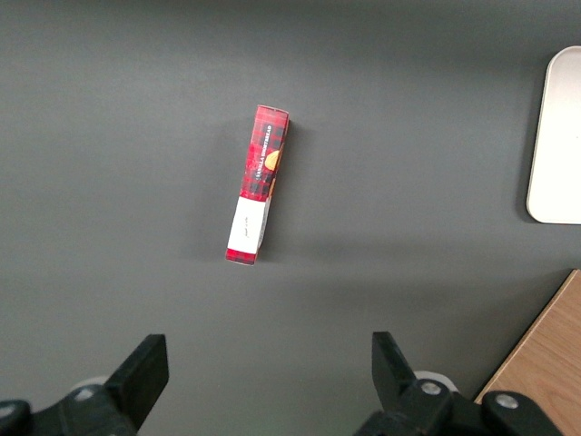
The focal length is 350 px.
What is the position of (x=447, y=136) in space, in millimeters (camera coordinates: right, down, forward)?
(238, -133, 542)

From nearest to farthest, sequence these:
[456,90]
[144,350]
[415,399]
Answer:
[415,399]
[144,350]
[456,90]

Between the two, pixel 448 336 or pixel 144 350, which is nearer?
pixel 144 350

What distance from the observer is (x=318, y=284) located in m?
0.587

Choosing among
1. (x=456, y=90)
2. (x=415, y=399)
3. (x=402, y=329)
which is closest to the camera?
(x=415, y=399)

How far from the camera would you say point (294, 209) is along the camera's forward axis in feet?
1.851

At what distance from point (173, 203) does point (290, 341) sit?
0.995ft

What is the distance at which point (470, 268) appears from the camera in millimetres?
584

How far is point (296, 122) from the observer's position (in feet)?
1.755

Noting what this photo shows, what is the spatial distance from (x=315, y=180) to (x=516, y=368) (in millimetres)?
456

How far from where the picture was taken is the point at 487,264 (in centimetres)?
58.4

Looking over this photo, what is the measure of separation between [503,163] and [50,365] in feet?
2.749

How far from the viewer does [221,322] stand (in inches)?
23.60

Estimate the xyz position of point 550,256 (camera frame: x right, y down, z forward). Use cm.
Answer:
(43.0, 5.7, 58.4)

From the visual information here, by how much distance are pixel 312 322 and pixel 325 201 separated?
0.691 ft

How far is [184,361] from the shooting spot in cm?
61.6

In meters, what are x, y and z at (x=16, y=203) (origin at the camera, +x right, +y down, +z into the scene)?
(-0.438, -0.030, 0.555)

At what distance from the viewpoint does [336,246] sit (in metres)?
0.574

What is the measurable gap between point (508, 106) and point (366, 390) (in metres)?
0.533

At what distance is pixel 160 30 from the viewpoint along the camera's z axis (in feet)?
1.664

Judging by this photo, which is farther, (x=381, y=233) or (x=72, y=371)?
(x=72, y=371)

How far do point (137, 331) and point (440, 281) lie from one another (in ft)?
1.725

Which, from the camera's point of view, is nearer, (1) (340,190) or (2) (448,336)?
(1) (340,190)
